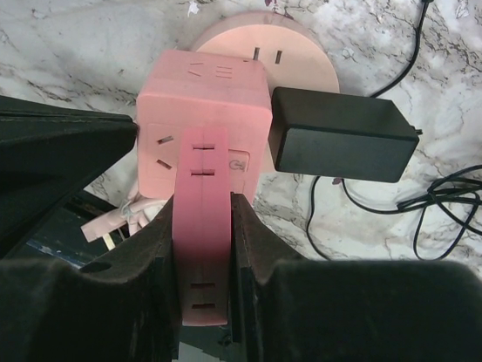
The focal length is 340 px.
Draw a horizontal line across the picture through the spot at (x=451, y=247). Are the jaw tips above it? Yep
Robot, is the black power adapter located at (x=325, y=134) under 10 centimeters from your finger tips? Yep
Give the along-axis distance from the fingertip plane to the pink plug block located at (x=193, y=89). ~3.7 centimeters
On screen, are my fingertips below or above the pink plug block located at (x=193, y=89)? Below
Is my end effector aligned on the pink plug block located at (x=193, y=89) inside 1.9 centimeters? Nope
